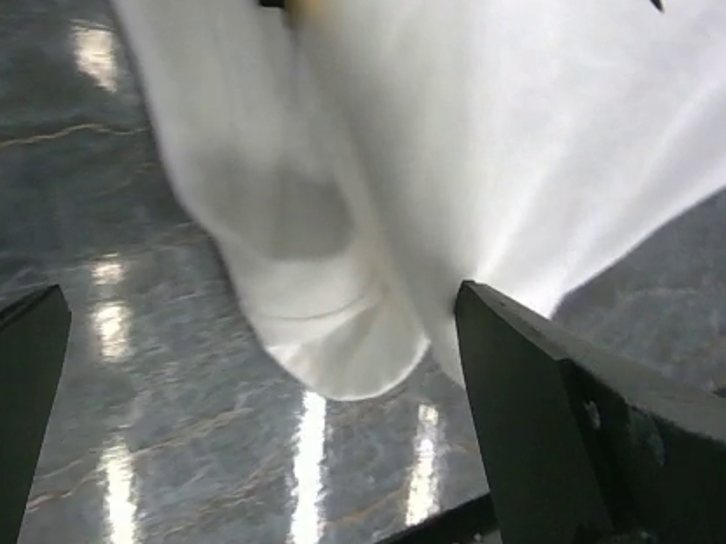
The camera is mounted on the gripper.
The sideways correction needed to align the end effector with the white fabric at [395, 60] is 2.7 centimeters to the right.
Projected onto the approach axis, the distance from the fingertips to the white fabric at [395, 60] comes to 3.0 centimeters.
